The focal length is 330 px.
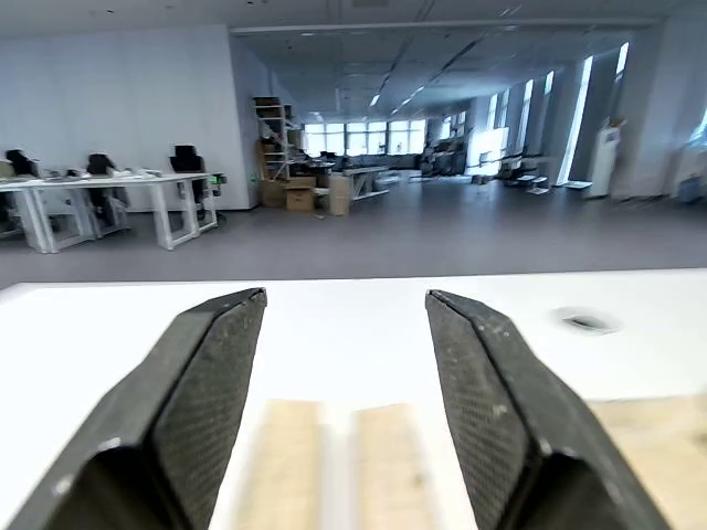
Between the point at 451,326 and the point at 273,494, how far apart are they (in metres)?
0.129

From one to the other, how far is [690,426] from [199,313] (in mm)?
253

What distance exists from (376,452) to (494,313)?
133 mm

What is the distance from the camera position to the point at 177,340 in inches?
2.53

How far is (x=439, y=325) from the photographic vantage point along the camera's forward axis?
3.50 inches

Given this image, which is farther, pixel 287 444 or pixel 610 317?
pixel 610 317

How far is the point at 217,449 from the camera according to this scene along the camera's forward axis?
0.067m

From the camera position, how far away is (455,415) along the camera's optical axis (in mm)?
77

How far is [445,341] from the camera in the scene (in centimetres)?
8.4

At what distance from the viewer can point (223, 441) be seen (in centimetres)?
7.0

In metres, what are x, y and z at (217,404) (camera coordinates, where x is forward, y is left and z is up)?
(0.067, 0.027, -0.024)

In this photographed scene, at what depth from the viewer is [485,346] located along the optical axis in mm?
64

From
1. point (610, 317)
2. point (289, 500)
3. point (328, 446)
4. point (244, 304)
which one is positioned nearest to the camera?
point (244, 304)

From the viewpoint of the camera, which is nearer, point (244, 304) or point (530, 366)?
point (530, 366)

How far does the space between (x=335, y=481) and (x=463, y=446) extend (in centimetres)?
13.9

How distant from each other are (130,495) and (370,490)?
13.1cm

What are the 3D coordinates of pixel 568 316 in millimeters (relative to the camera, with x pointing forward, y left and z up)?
(357, -228, -36)

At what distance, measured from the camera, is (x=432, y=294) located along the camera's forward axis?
0.095 m

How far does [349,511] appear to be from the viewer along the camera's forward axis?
16.9 cm

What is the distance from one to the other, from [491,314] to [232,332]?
5.8 centimetres

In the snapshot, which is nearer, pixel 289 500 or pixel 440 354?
pixel 440 354

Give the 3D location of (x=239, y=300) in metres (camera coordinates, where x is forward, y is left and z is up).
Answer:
(0.083, 0.028, -0.005)

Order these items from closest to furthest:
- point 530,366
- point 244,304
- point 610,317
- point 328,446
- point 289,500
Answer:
point 530,366, point 244,304, point 289,500, point 328,446, point 610,317
